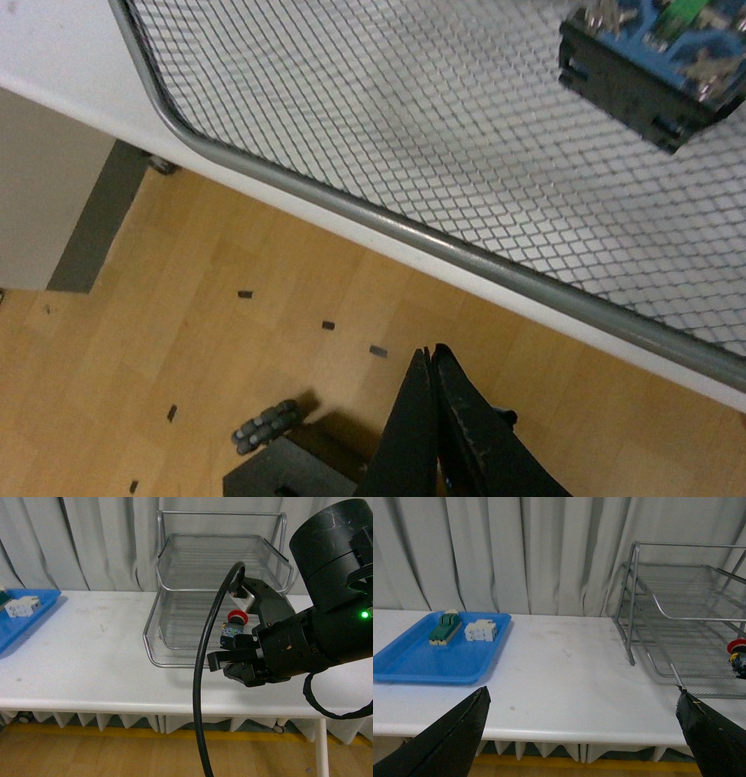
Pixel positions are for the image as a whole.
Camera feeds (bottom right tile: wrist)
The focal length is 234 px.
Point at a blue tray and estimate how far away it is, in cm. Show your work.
Position in the image: (408, 667)
Opposite edges: (386, 646), (496, 649)
Size in pixels = sqrt((496 - 386)^2 + (649 - 646)^2) = 110 px
True size: about 26.5 cm
Depth = focal length * true size / size in pixels = 234 * 26.5 / 110 = 56.4 cm
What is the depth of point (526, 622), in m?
0.76
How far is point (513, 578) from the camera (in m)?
0.72
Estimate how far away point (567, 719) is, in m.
0.42
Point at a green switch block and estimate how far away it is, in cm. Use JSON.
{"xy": [445, 626], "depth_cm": 64.4}
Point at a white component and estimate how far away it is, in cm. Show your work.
Position in the image: (480, 630)
Opposite edges: (464, 630), (497, 630)
Size in pixels = 497 - 464 = 33 px
True size: about 8.6 cm
Depth = focal length * true size / size in pixels = 234 * 8.6 / 33 = 61.0 cm
